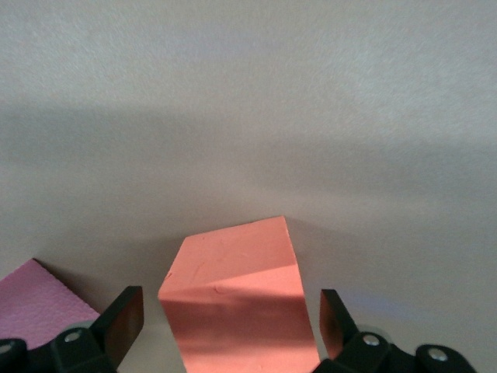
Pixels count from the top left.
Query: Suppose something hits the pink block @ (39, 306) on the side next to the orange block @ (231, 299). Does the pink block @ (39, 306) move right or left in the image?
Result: Left.
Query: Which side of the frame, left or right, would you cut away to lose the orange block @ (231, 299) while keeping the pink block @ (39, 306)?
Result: Right.
